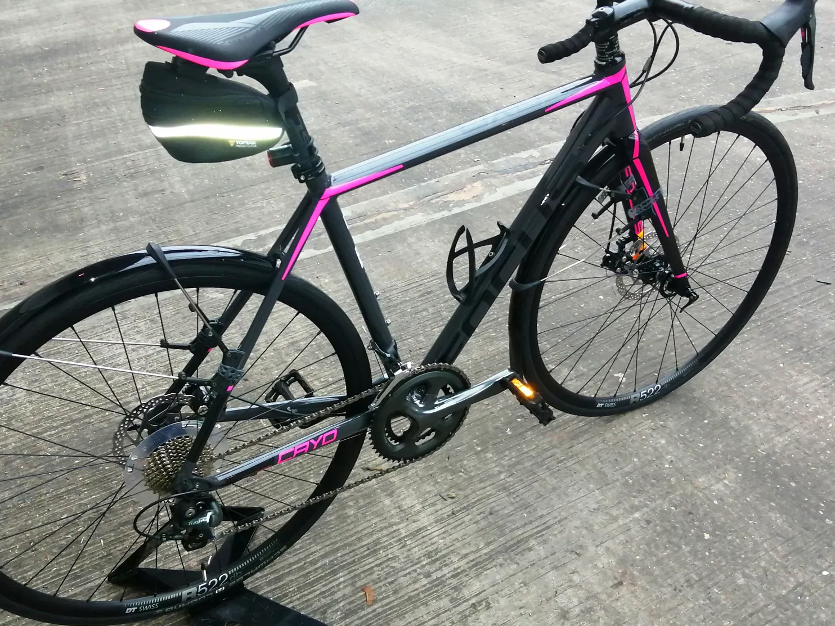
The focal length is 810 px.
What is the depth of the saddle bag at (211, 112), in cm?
99.5
